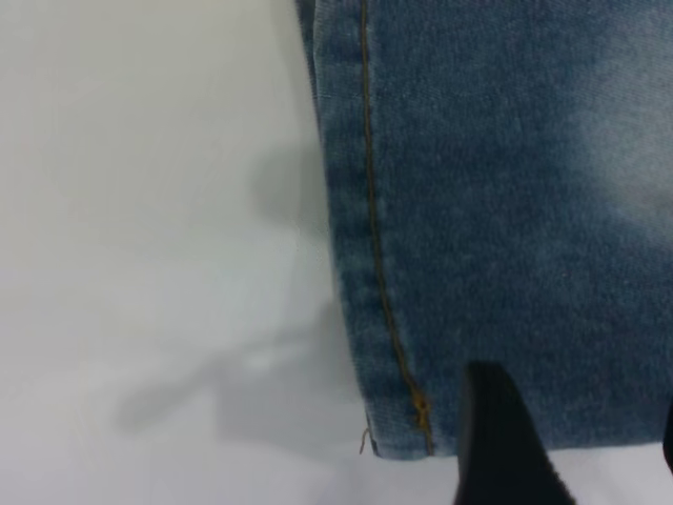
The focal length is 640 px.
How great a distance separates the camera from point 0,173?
0.207m

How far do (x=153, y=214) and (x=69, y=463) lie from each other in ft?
0.264

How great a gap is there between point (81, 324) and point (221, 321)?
4.3cm

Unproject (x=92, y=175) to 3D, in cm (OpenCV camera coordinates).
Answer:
(-8.0, -2.7, 20.7)

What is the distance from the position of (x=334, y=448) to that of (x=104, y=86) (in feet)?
0.450

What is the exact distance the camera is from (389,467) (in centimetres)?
19.9

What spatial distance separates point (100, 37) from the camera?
21.2 cm

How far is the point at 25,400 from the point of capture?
20.1 centimetres

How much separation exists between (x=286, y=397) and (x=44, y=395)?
0.244ft

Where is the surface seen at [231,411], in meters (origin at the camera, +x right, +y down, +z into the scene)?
(-0.034, 0.047, 0.200)

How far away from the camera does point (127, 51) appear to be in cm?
21.2

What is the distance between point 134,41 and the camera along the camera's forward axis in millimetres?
212

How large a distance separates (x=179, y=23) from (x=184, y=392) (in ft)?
0.392

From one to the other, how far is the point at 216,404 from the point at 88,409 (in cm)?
3.9

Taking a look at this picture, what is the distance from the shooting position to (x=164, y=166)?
8.19 inches

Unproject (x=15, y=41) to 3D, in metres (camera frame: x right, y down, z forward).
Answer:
(-0.107, -0.071, 0.212)

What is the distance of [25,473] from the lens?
0.651ft

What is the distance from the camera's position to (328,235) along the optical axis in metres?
0.207
